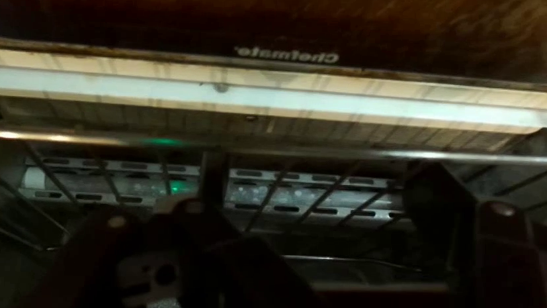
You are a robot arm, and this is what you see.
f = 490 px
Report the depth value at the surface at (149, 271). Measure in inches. 4.5 inches
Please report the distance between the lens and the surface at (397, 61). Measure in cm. 22.0 centimetres
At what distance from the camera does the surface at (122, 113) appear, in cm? 23.4 centimetres
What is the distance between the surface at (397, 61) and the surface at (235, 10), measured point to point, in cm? 7.8 centimetres
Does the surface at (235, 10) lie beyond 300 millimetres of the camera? no
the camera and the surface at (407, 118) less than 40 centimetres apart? yes
